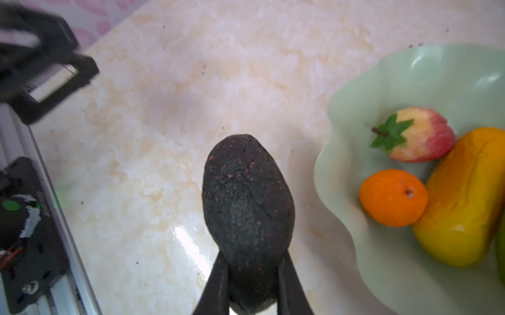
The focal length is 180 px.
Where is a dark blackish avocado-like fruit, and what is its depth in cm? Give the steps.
Location: (247, 196)
Edge pixels: (210, 234), (294, 209)
Size in the image = sqrt((294 - 210)**2 + (234 - 209)**2) = 88 px
True size ~ 4.1 cm
Depth = focal length * true size / size in the image = 180 * 4.1 / 88 = 8.4 cm
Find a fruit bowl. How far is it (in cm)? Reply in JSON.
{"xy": [409, 68], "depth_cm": 17.2}
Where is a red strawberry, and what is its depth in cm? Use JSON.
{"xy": [418, 137], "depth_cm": 15.5}
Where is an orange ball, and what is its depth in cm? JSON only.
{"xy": [393, 197], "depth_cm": 15.0}
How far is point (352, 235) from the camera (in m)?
0.125
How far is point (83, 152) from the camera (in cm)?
27.0
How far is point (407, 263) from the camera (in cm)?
14.8
